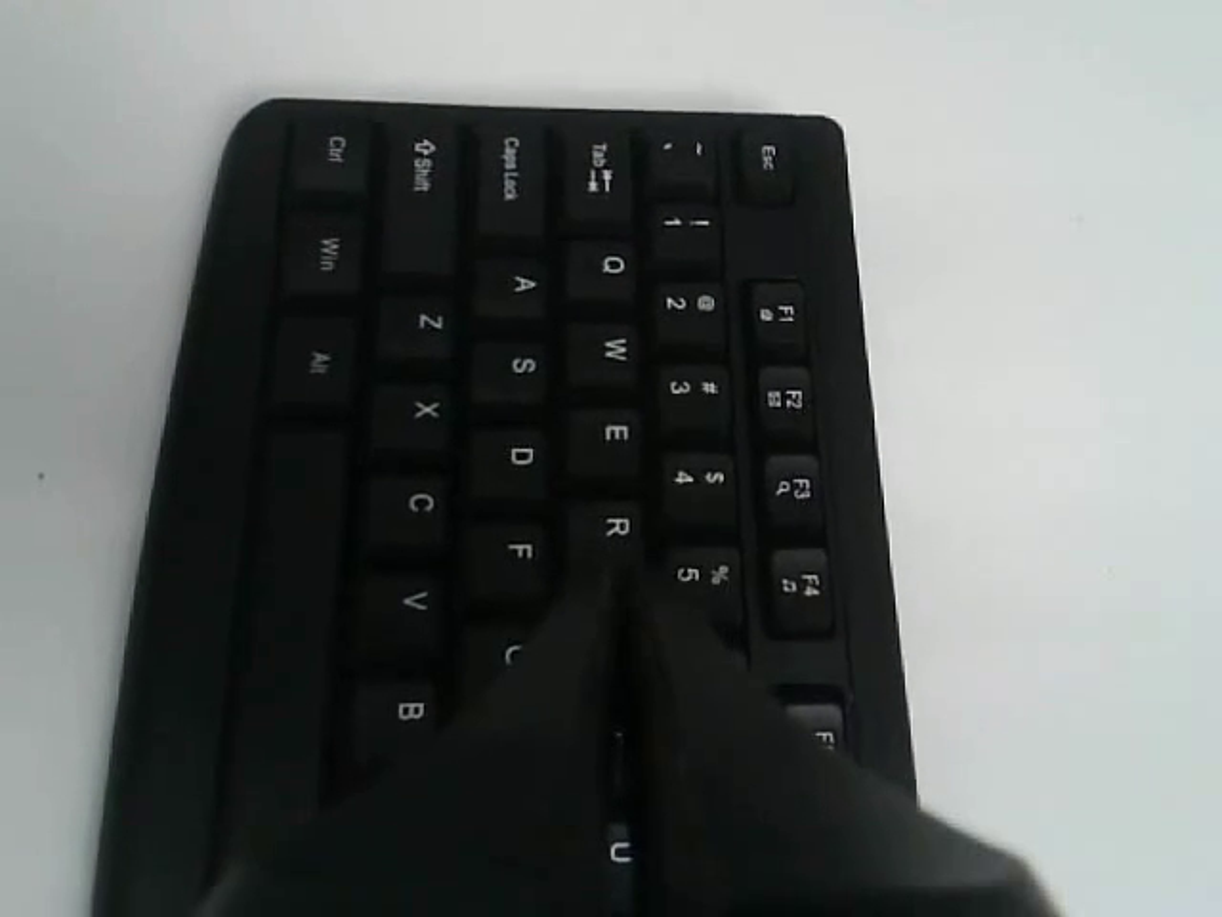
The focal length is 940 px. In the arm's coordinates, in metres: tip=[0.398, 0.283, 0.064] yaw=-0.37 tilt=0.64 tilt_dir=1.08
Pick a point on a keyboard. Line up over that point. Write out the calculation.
Keyboard: pixel (421, 383)
Where the gripper would land: (586, 685)
Offset right in the image ~ -0.034 m
Offset up in the image ~ 0.058 m
Image right, in the arm's axes = (cos(yaw), sin(yaw)) = (cos(-0.37), sin(-0.37)) = (0.932, -0.362)
Image up, in the arm's axes = (-sin(yaw), cos(yaw)) = (0.362, 0.932)
Move = offset right * image right + offset up * image up = -0.034 * (0.932, -0.362) + 0.058 * (0.362, 0.932) = (-0.011, 0.066) m
Target = tip + move = (0.398, 0.283) + (-0.011, 0.066) = (0.387, 0.349) m
Length of the move = sqrt((-0.011)**2 + 0.066**2) = 0.067 m
Lined up before the move (within 0.02 m)? 0.067 >= 0.02, so no
